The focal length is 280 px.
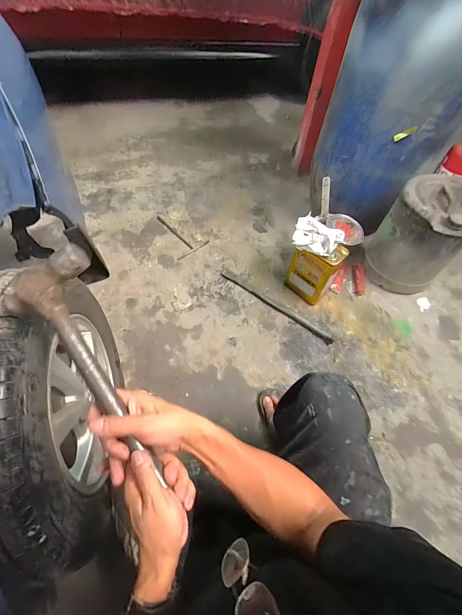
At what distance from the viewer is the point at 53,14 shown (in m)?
1.567

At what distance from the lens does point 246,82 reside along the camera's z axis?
82.58 inches

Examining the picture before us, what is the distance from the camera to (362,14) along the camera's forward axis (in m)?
0.854

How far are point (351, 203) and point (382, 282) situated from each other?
1.256 ft

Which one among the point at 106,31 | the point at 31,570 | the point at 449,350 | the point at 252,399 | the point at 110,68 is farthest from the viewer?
the point at 110,68

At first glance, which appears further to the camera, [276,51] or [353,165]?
[276,51]

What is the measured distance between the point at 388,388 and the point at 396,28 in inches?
42.62

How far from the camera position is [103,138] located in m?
1.959

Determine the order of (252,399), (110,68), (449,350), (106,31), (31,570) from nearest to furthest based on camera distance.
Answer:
(31,570)
(252,399)
(449,350)
(106,31)
(110,68)

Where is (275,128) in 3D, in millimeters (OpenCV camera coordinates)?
(315, -1282, 2015)

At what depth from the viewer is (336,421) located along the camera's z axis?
0.464 meters

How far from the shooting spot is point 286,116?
6.836 ft

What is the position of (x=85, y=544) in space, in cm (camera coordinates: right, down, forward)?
(-25.1, 40.9, 48.5)

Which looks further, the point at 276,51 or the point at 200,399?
the point at 276,51

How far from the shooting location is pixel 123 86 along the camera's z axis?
2115 mm

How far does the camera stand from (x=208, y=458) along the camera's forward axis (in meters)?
0.381

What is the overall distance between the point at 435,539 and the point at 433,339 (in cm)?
67.5

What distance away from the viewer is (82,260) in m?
0.387

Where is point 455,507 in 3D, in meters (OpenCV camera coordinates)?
(0.623, 0.556, 0.783)

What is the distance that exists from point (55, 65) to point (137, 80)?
1.728 feet

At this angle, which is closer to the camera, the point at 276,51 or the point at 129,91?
the point at 276,51

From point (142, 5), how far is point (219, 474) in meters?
2.286

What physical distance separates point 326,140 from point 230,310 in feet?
2.664
